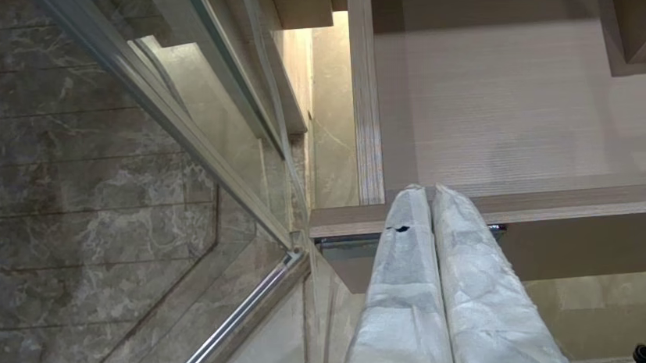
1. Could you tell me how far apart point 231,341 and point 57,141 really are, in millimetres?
~398mm
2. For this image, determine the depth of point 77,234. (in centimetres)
It's roughly 73.6cm from the lens.
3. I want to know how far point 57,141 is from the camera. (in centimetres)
It's roughly 79.4cm from the lens.
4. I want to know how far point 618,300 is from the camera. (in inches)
Looks like 25.2in.
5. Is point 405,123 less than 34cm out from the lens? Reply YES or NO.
NO.
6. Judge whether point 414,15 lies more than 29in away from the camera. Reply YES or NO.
NO.
